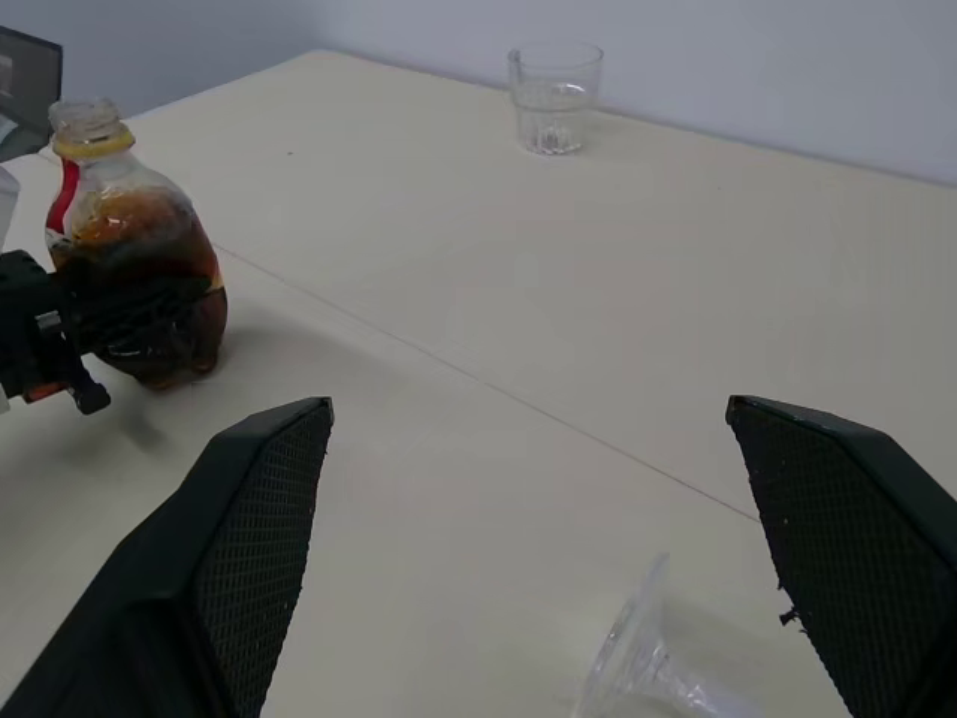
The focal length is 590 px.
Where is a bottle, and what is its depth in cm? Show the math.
Position in the image: (124, 228)
Edge pixels: (62, 102), (189, 376)
Size in pixels = sqrt((189 - 62)^2 + (376 - 102)^2) = 302 px
Real size ≈ 15.4 cm
Distance from the camera = focal length * real size / size in pixels = 590 * 15.4 / 302 = 30.1 cm
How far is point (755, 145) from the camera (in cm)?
54.6
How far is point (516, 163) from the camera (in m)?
0.534
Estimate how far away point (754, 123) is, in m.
0.539
